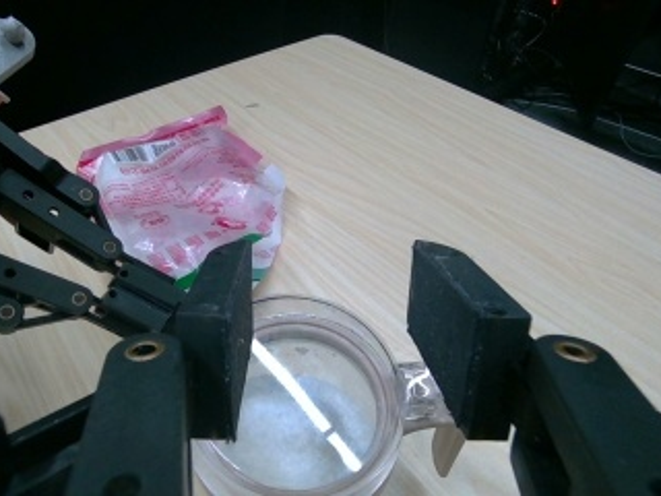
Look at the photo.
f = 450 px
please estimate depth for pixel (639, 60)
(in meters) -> Around 1.782 meters.
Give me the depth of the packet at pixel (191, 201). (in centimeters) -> Roughly 34.1 centimeters.
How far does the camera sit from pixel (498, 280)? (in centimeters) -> The camera is 33.4 centimeters from pixel (498, 280).
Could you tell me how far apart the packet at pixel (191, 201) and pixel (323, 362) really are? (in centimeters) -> Looks like 20.5 centimeters.
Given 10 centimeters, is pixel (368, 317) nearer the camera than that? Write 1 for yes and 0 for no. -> 0
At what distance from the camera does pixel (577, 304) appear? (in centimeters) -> 32.3 centimeters, roughly.
